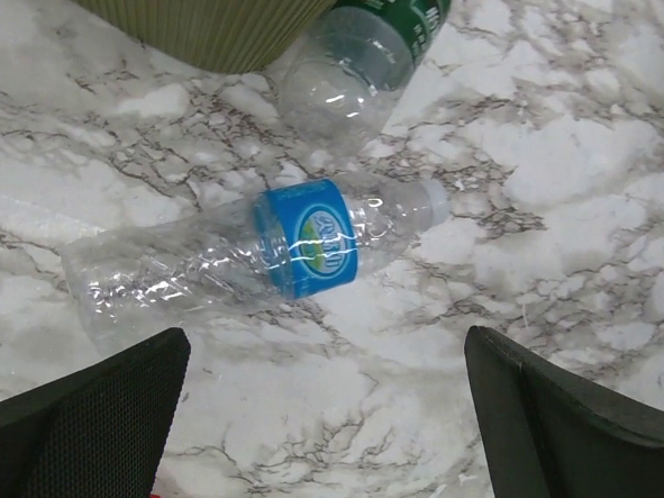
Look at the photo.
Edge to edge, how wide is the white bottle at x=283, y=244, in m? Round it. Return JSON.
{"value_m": 0.07}

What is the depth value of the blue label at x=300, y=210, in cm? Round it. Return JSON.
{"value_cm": 26}

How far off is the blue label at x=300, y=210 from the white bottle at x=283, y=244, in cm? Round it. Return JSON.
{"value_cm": 2}

